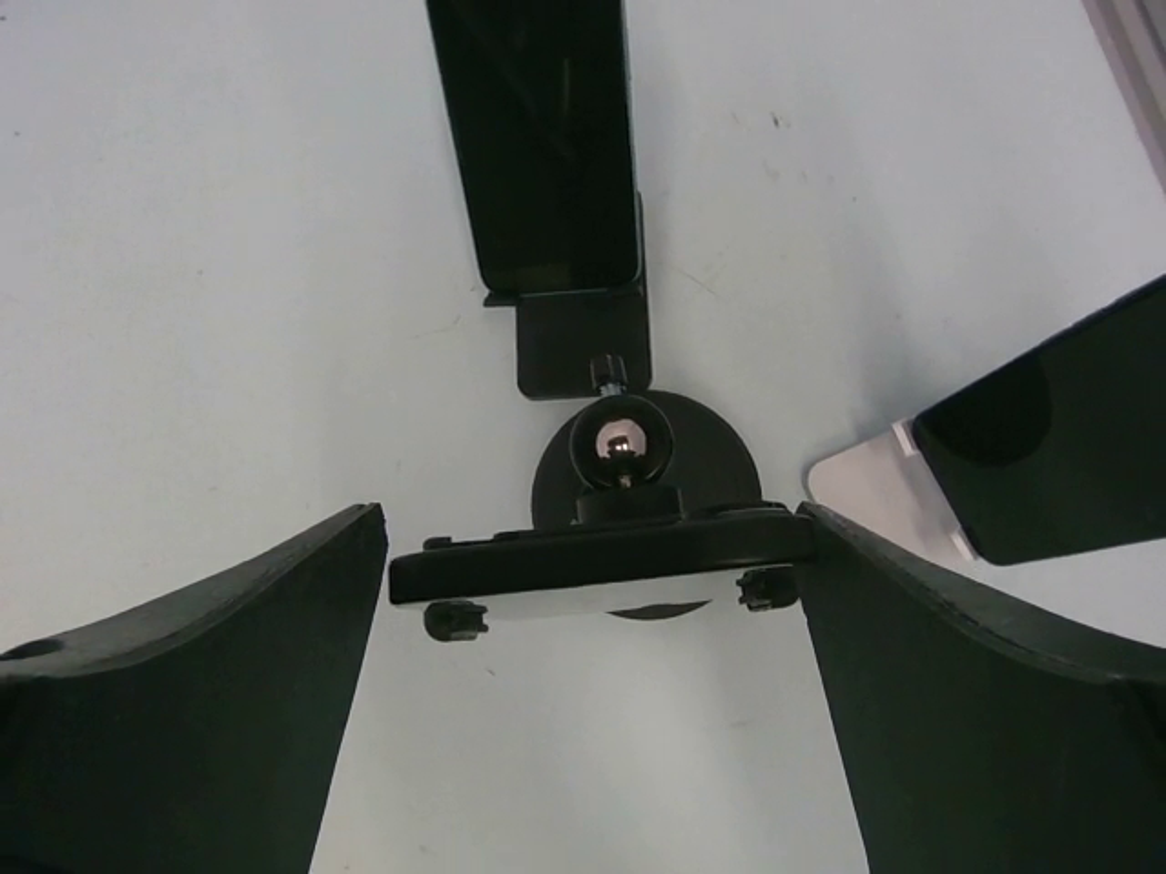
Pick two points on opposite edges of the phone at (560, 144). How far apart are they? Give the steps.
True span ≈ 7.1 cm
Endpoints: (455, 152), (631, 139)
Span in the image = √((631 - 455)² + (152 - 139)²) = 176 px
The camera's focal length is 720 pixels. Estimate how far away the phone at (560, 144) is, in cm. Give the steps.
Distance = focal length × true span / span in the image = 720 × 7.1 / 176 = 29.0 cm
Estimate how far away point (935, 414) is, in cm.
29.3
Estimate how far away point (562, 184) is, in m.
0.290
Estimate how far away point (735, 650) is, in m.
0.343
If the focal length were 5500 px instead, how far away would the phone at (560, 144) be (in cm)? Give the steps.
Distance = focal length × true span / span in the image = 5500 × 7.1 / 176 = 221.9 cm
